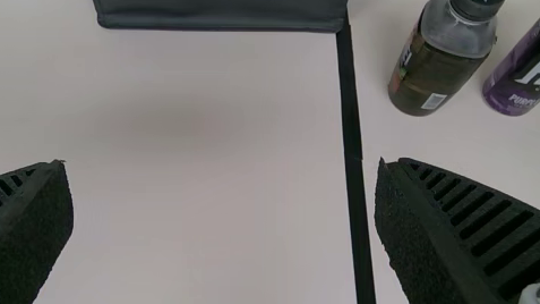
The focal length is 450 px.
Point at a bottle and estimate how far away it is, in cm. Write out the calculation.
Location: (452, 39)
Opposite edges: (415, 27), (483, 61)
Size in the image = √((483 − 415)² + (61 − 27)²) = 76 px
Actual size ≈ 6.6 cm
Distance from the camera = focal length × actual size ÷ size in the image = 450 × 6.6 ÷ 76 = 39.1 cm
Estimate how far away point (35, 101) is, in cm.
49.8
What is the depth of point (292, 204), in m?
0.451
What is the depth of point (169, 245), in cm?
43.2
